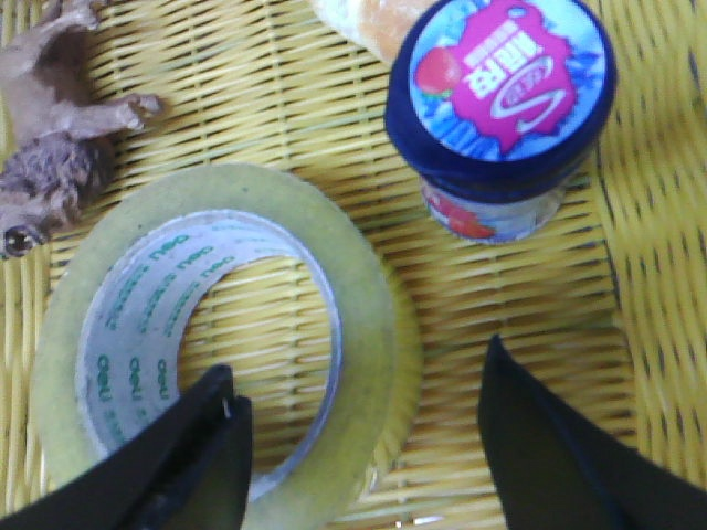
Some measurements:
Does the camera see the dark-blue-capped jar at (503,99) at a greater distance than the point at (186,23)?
no
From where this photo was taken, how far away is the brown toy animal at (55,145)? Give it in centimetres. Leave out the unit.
20.5
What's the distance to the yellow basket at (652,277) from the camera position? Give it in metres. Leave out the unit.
0.164
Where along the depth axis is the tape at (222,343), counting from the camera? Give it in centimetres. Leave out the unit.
20.7
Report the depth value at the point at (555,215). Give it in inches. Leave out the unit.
7.3
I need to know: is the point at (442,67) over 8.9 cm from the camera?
yes
